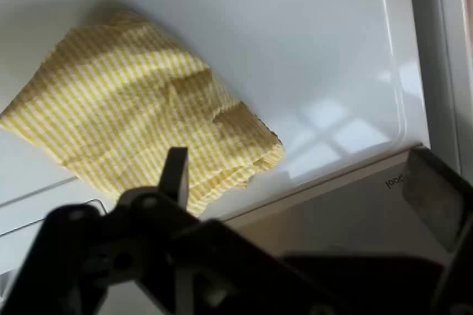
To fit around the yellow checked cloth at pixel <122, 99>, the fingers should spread 23 cm.
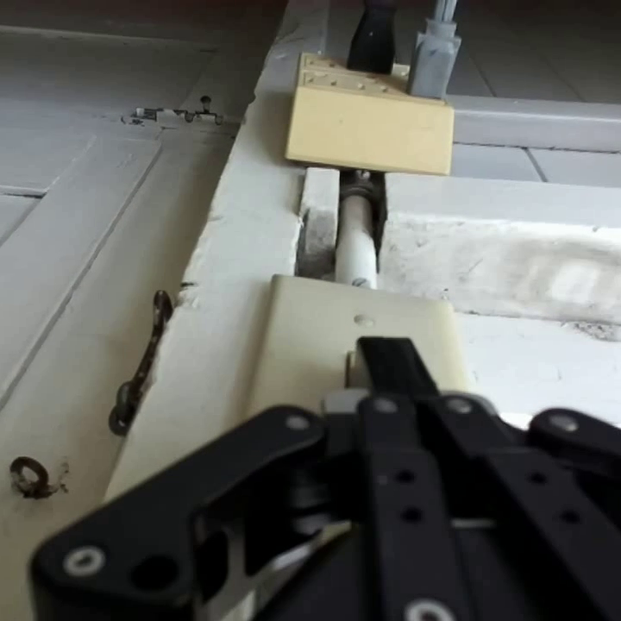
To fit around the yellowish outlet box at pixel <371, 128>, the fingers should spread 8 cm.
